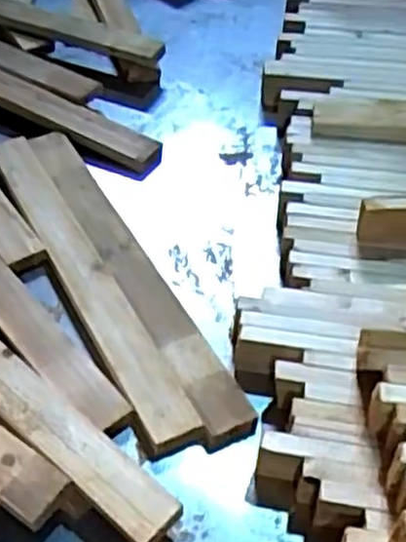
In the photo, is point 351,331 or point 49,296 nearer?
point 351,331

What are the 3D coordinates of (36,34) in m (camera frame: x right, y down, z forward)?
(-0.251, -0.354, 1.096)

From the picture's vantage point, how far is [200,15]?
123.1 cm

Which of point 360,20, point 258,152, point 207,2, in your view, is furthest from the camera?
point 207,2

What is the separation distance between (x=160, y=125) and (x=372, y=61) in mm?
296

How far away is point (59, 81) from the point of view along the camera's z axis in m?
1.019

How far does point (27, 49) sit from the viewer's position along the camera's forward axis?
1086 millimetres

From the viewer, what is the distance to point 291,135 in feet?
3.016

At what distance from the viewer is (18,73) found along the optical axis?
1018mm

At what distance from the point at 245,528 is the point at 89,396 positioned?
0.597ft

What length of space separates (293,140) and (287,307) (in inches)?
10.71

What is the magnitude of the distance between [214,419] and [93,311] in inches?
6.80

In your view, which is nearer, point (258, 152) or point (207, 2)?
point (258, 152)

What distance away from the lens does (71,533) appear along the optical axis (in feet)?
1.958

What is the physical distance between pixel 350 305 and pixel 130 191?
356 mm

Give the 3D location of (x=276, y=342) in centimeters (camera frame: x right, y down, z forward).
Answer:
(6.8, 6.7, 69.5)

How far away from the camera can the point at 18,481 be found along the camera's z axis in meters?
0.589

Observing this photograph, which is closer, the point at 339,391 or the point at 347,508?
the point at 347,508

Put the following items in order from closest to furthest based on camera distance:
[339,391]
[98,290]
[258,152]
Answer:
[339,391]
[98,290]
[258,152]

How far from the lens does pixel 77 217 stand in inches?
33.06

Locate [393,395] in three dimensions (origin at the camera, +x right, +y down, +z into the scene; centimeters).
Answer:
(14.9, 9.8, 59.5)

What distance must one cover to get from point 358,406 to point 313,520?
10.4 centimetres

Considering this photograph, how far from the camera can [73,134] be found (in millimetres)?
944
